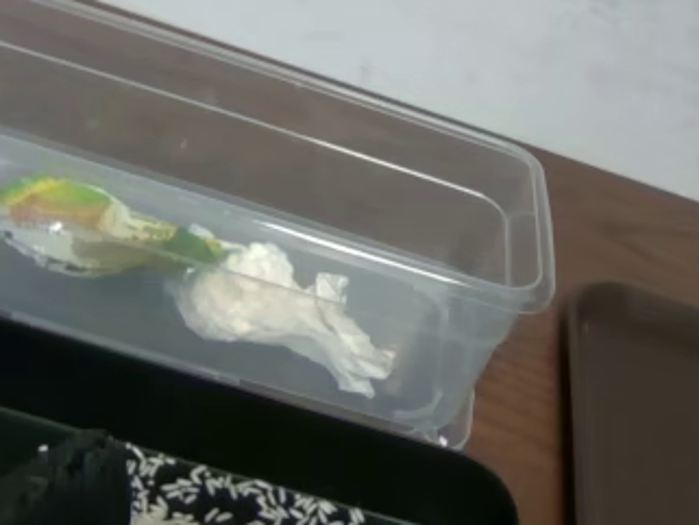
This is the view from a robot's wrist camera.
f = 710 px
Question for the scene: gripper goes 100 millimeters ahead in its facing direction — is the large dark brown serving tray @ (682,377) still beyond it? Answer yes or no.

Yes.

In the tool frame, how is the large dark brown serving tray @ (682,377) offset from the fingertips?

Right 15.8 centimeters, down 20.2 centimeters, forward 26.7 centimeters.

